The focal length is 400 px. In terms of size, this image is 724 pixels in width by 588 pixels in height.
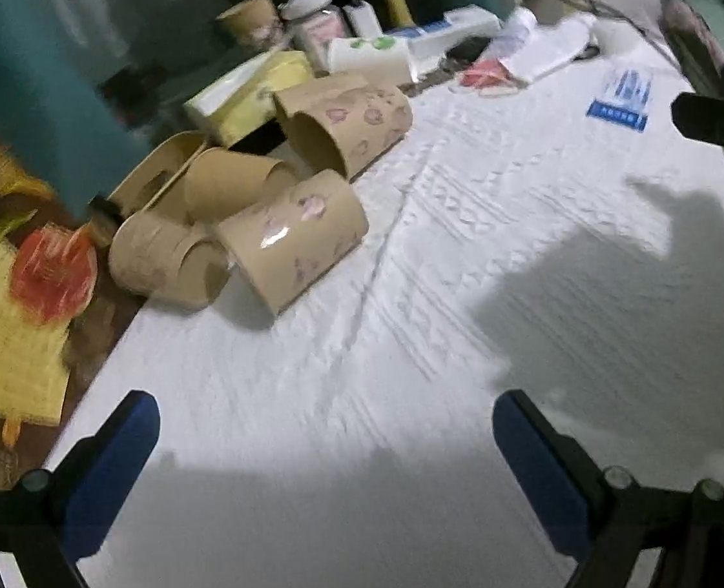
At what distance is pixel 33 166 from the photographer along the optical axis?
28.5cm

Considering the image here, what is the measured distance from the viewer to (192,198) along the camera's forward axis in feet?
1.014

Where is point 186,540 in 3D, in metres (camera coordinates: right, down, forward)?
(-0.099, 0.148, 0.185)

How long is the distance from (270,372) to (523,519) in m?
0.168

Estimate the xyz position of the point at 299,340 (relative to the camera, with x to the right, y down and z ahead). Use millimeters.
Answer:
(-39, 29, 247)

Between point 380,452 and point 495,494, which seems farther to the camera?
point 380,452

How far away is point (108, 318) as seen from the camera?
0.988 ft

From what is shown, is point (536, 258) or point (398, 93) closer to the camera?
point (536, 258)

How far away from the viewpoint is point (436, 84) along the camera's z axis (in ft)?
1.226

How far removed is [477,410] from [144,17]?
1265mm

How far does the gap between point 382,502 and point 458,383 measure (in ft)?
0.233

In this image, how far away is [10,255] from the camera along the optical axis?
213mm

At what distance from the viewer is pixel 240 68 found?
1.184ft

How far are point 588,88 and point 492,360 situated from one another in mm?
286

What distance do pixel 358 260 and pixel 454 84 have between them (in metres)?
0.238

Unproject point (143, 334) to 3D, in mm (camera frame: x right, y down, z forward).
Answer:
(-187, 37, 305)

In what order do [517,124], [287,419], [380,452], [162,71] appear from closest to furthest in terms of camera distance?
1. [380,452]
2. [287,419]
3. [517,124]
4. [162,71]

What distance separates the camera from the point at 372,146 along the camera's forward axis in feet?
0.976

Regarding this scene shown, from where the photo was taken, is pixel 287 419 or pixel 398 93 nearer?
pixel 287 419

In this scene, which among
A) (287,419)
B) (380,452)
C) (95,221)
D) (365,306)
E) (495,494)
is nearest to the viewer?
(495,494)

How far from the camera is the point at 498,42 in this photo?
35.7cm

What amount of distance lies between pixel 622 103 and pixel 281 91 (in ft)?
1.038

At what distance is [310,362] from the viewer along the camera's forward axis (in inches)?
9.27
